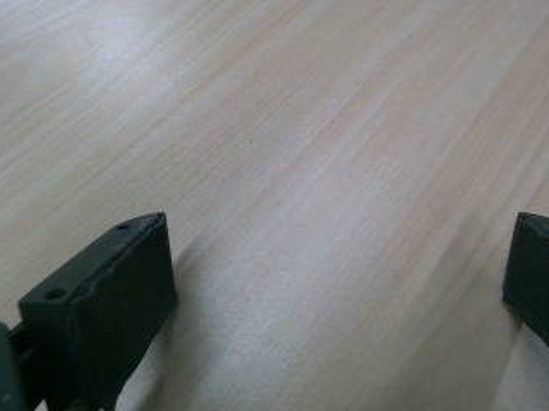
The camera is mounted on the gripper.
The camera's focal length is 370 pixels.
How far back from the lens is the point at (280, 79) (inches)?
5.4 in.
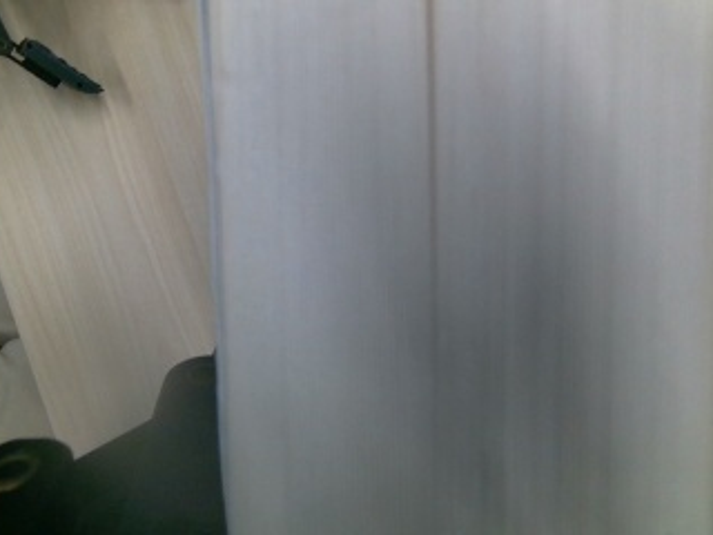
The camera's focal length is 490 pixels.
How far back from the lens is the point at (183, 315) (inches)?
10.5 in.
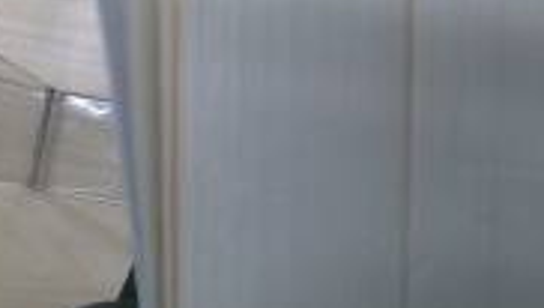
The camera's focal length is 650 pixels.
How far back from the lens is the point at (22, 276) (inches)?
11.2 in.
